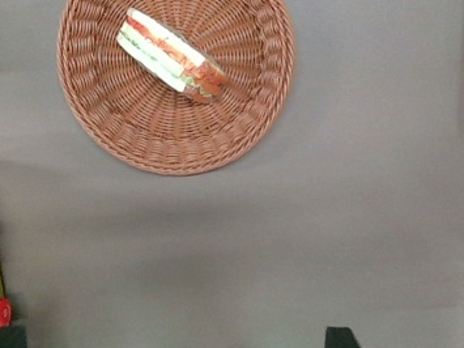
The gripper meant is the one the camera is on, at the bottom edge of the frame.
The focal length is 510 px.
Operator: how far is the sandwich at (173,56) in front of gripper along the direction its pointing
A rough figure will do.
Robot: about 0.43 m
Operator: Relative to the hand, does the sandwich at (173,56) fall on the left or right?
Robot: left
